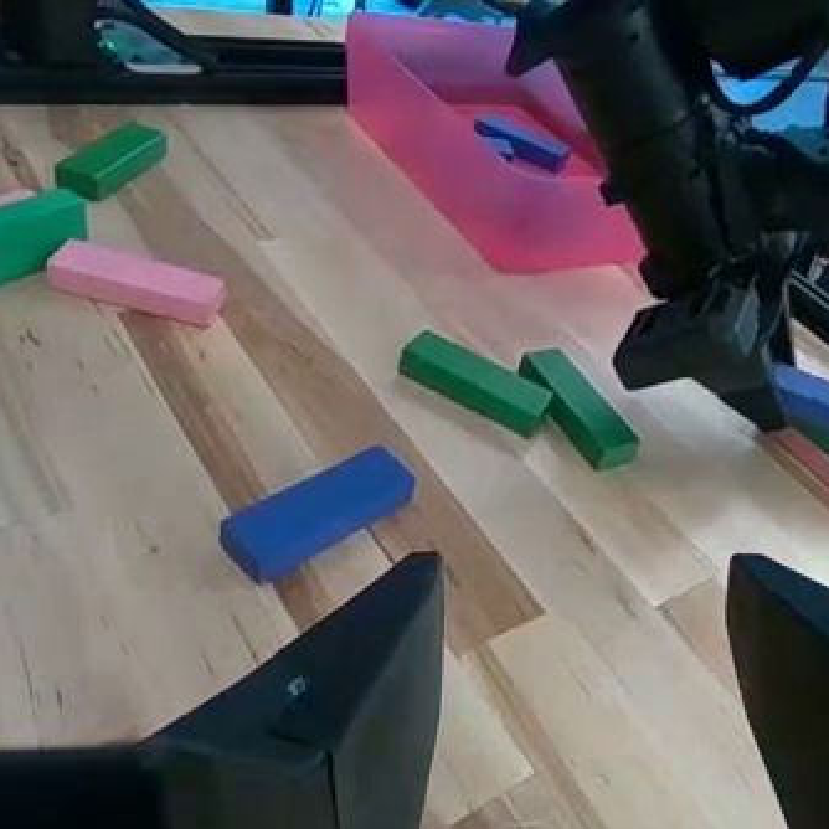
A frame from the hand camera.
Operator: is the blue block at (279, 532) down or up from the pink block at (93, 271) in the frame
Robot: Down
Operator: If the gripper wants to steer clear of the blue block at (279, 532), which way should it move laterally?
Robot: Right
Operator: Pretend the robot grabs the pink block at (93, 271) and brings it to the blue block at (279, 532). Does the gripper carry it left or right in the frame?
Robot: Right
